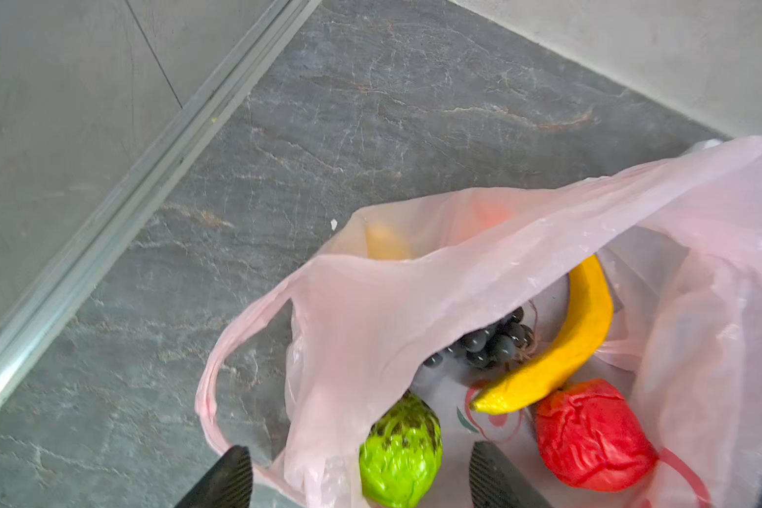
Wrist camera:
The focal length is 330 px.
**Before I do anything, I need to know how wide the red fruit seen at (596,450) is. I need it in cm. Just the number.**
6.7

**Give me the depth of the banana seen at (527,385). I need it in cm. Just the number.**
24.9

